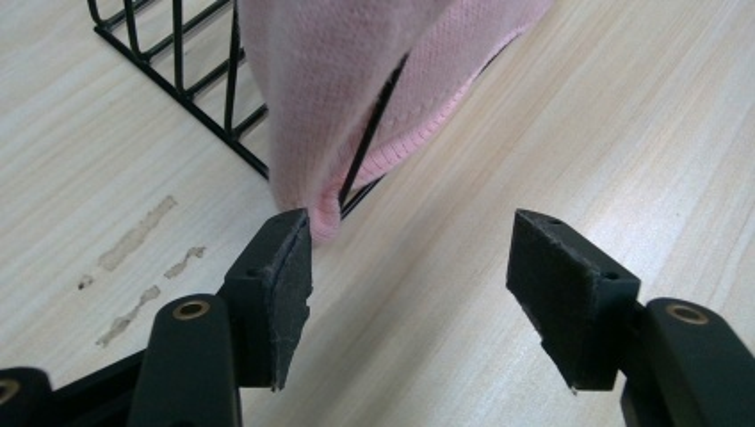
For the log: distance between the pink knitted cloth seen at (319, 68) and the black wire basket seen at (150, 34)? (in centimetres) 17.1 centimetres.
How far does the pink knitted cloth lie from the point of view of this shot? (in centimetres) 8.0 centimetres.
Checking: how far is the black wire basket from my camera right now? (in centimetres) 19.8 centimetres.
